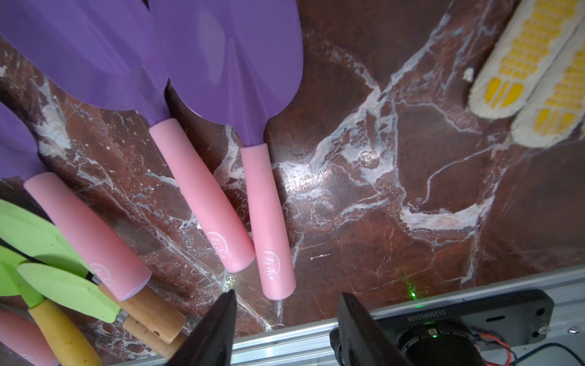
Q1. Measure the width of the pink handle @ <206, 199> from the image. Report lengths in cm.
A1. Edge to edge, the pink handle @ <206, 199> spans 2.2 centimetres.

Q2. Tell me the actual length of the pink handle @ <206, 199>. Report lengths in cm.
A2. The overall length of the pink handle @ <206, 199> works out to 10.1 centimetres.

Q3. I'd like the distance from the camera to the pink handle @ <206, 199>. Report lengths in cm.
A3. The distance between the lens and the pink handle @ <206, 199> is 13.4 centimetres.

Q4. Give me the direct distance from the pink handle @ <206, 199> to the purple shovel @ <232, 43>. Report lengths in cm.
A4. The pink handle @ <206, 199> and the purple shovel @ <232, 43> are 8.6 centimetres apart.

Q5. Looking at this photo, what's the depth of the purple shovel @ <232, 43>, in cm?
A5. Measured from the camera, the purple shovel @ <232, 43> is 10.9 centimetres away.

